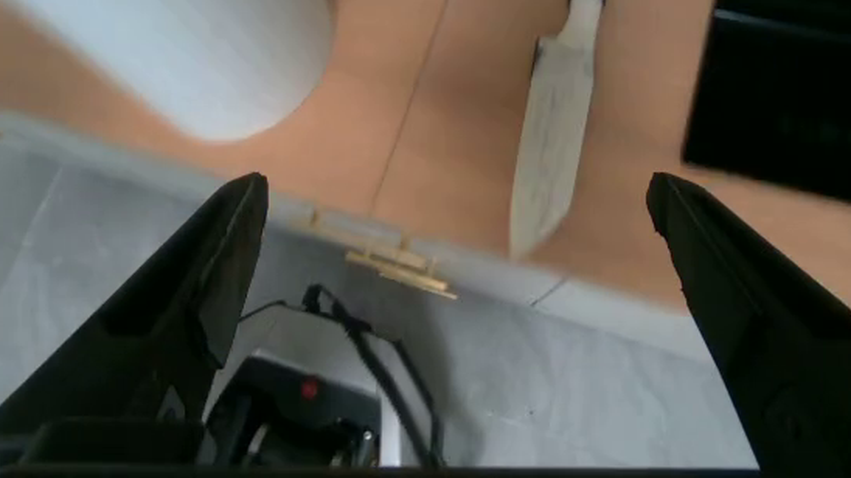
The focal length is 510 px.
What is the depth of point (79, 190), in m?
1.41
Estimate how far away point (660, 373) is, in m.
1.06
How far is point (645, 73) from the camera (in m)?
0.40
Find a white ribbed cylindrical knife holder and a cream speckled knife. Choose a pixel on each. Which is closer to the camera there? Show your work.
White ribbed cylindrical knife holder: pixel (162, 27), depth ≈ 26.7 cm
Cream speckled knife: pixel (556, 121), depth ≈ 38.0 cm
Compare the depths: 26.7 < 38.0
Closer: white ribbed cylindrical knife holder
